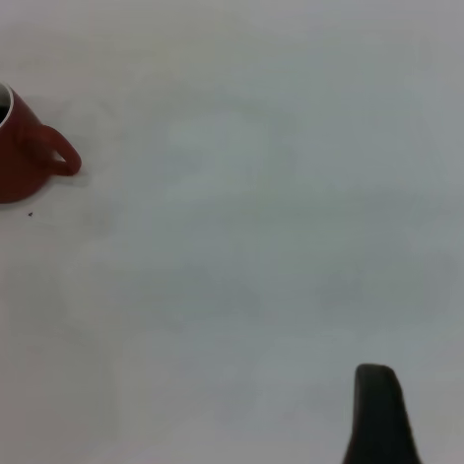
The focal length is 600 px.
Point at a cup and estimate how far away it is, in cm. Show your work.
Location: (2, 152)
Opposite edges: (22, 99), (22, 199)
Span in pixels = 199 - 99 = 100 px
Physical span ~ 9.3 cm
Depth = focal length * physical span / span in pixels = 600 * 9.3 / 100 = 55.8 cm
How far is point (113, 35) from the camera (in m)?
0.674
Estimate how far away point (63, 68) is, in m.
0.653
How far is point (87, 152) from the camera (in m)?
0.598
